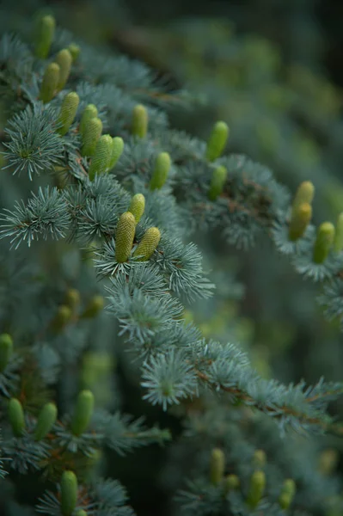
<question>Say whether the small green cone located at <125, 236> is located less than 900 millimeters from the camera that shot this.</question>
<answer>Yes</answer>
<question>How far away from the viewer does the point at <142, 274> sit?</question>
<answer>Approx. 606 millimeters</answer>
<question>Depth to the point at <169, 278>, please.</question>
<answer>Approx. 629 millimeters</answer>
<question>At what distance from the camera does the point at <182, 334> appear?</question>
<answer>Approx. 618 millimeters</answer>
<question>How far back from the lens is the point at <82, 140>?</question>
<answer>Approx. 682 millimeters</answer>
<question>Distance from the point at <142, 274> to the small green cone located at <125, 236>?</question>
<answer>Approx. 32 millimeters</answer>
